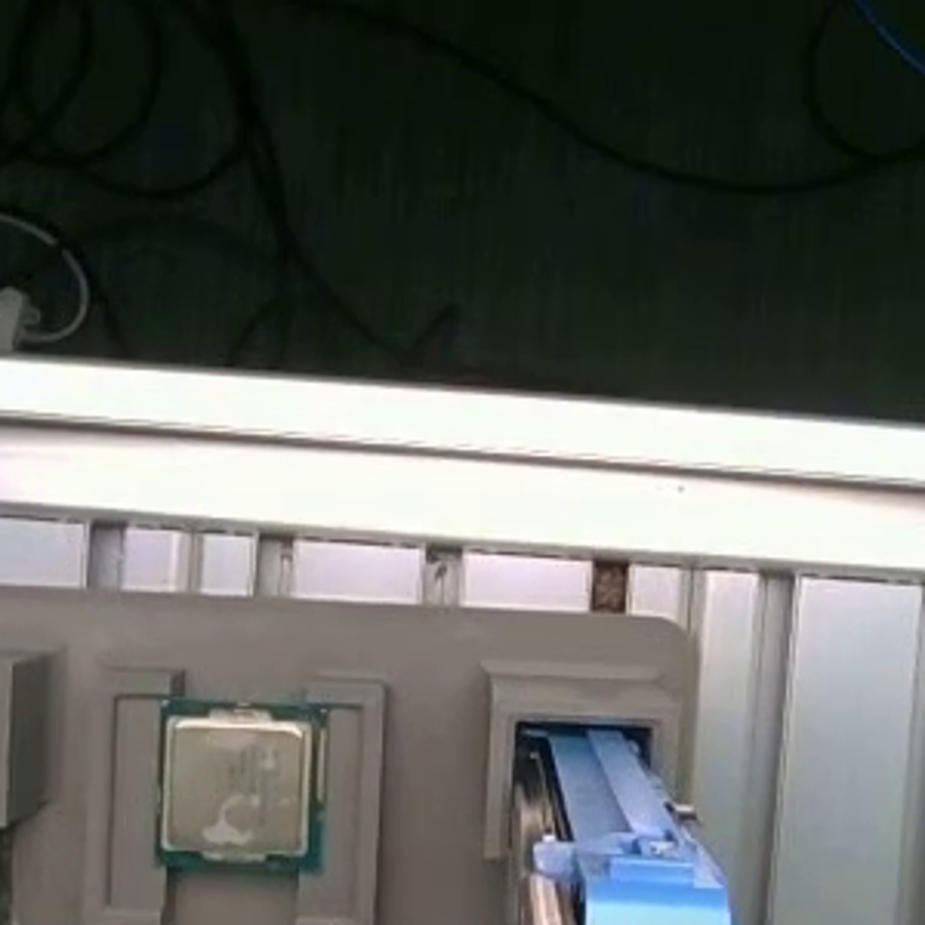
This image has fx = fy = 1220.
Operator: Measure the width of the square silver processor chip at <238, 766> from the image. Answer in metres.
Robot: About 0.034 metres, judging by the image.
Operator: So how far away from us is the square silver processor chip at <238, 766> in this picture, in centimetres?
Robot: Looks like 26.9 centimetres.
